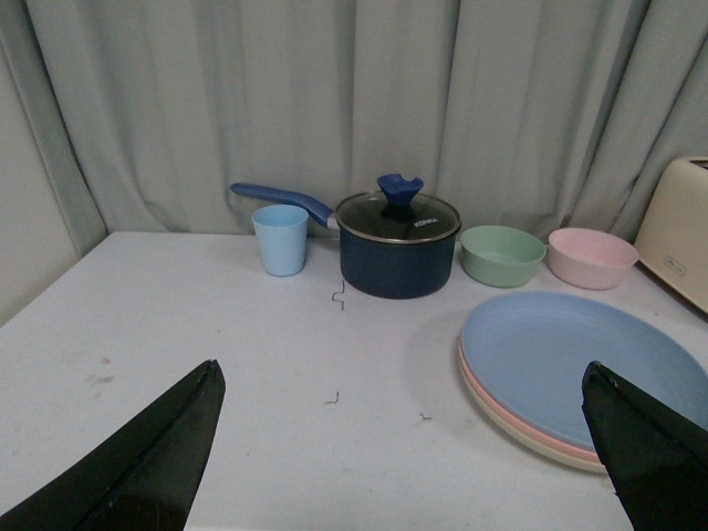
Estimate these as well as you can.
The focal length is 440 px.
Robot, how far are your fingertips from the light blue plate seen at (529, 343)? In centimeters, please. -> The gap from the gripper tips to the light blue plate is around 44.1 cm.
